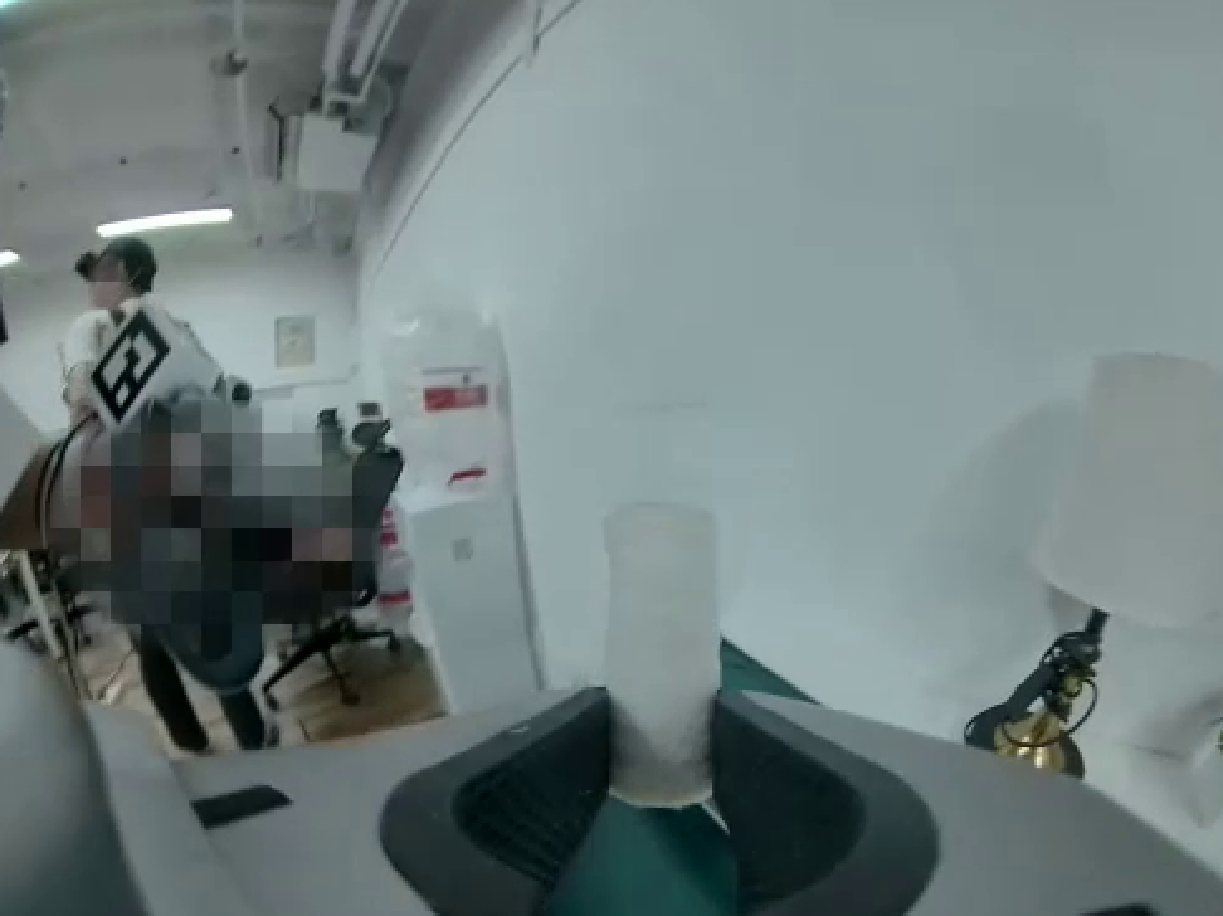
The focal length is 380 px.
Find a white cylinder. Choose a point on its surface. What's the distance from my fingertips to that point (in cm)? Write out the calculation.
Where the fingertips would meet: pixel (645, 680), depth ≈ 10.7 cm
White cylinder: pixel (663, 547), depth ≈ 11.2 cm
Ahead = object depth - fingertip depth = 11.2 - 10.7 = 0.5 cm
Right of the fingertips ≈ 0.5 cm
Down from the fingertips ≈ -3.9 cm
Straight-line distance = √(ahead² + right² + down²) = √(0.5² + 0.5² + (-3.9)²) = 4.0 cm
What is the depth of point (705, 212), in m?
0.49
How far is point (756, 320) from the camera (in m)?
0.48
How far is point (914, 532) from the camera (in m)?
0.40
